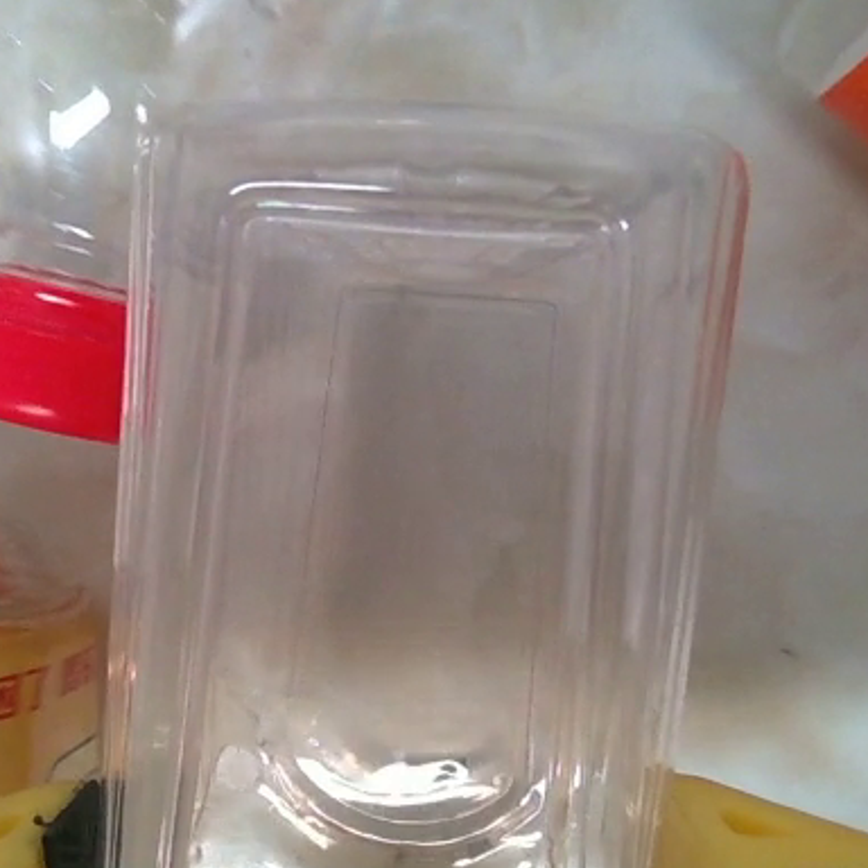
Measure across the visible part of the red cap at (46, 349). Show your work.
True span ~ 1.9 cm
Endpoints: (31, 425), (61, 283)
Span in the image = sqrt((61 - 31)**2 + (425 - 283)**2) = 145 px
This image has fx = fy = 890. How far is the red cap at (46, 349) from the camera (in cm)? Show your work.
Depth = focal length * true span / span in the image = 890 * 1.9 / 145 = 11.7 cm
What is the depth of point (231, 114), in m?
0.152
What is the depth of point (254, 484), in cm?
15.2
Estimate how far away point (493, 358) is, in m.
0.147
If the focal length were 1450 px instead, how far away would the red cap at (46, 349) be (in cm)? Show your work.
Depth = focal length * true span / span in the image = 1450 * 1.9 / 145 = 19.0 cm
